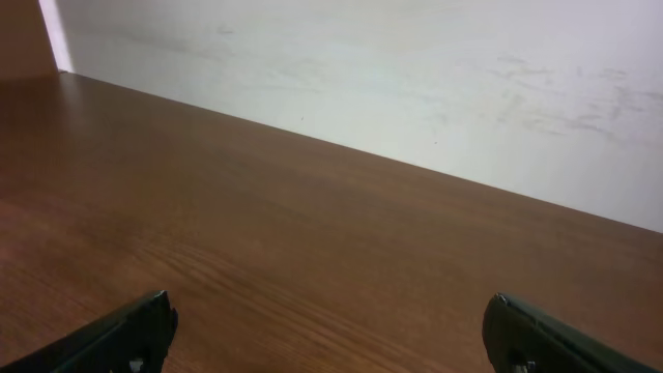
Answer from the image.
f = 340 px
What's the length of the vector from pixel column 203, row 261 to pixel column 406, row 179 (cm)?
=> approx. 35.8 cm
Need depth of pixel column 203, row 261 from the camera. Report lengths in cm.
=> approx. 35.2 cm
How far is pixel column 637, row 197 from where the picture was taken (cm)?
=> approx. 51.5 cm
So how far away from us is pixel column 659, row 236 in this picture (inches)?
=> approx. 20.0 in
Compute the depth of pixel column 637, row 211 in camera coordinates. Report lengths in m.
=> approx. 0.523 m
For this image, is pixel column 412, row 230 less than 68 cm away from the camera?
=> yes
